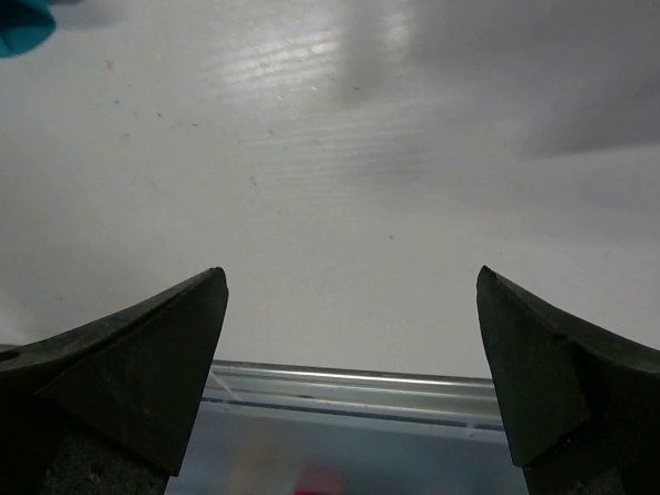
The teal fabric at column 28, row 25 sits 0.152 metres from the gripper's fingertips.
